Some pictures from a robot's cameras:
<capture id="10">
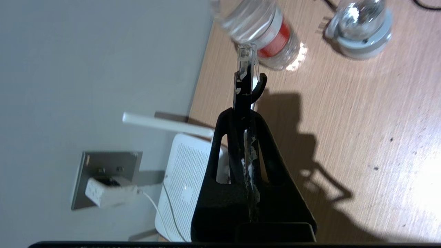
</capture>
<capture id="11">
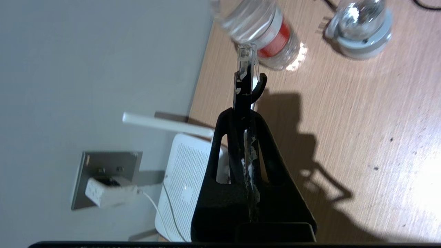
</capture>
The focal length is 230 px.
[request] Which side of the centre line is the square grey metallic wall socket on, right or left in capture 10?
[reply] Left.
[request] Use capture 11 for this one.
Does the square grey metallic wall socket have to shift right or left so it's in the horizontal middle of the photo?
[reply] Right.
